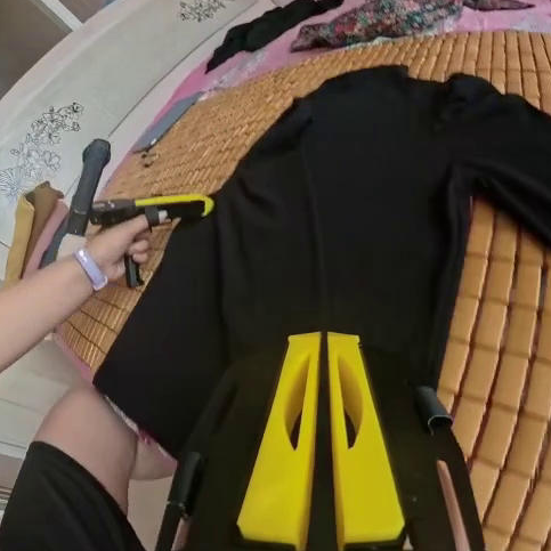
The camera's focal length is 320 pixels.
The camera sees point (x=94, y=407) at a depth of 16.4 in.
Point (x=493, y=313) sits 7.5 in from the camera.
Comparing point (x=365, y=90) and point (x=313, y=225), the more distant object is point (x=365, y=90).
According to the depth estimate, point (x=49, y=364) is 40.7 in from the camera.
